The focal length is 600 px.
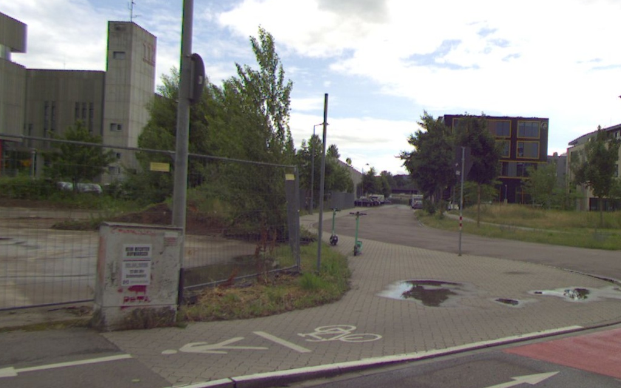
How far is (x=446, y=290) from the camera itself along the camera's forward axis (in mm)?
10613

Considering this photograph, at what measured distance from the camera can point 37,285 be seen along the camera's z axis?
943cm

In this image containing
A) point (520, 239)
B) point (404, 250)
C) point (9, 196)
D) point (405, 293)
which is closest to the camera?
point (405, 293)

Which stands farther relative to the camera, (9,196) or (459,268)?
(9,196)

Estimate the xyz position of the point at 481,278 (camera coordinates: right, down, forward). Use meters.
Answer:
(3.58, 1.69, 12.25)

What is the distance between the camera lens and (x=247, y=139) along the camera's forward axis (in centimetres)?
1836

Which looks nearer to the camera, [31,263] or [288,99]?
[31,263]

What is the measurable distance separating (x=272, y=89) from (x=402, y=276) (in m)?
8.84

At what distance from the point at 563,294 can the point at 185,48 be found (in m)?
7.62

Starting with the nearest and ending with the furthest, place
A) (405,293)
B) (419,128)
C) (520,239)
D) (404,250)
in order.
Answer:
(405,293)
(404,250)
(520,239)
(419,128)

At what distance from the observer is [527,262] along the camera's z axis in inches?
637

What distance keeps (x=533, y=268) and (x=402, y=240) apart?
9027 mm

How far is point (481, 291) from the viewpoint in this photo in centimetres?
1051

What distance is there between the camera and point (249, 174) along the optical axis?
19.0 meters

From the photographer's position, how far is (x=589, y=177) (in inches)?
1574

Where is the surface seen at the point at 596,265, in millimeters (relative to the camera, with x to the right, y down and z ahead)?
(7794, 1881, 15701)

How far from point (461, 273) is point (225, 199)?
417 inches

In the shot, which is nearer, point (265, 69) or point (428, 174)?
point (265, 69)

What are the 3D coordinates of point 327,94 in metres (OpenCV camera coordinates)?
(0.32, -1.68, 10.63)

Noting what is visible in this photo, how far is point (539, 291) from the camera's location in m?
10.9

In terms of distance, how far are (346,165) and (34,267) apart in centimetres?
6699

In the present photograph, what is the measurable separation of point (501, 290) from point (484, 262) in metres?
5.40

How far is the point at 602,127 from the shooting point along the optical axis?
4034 centimetres
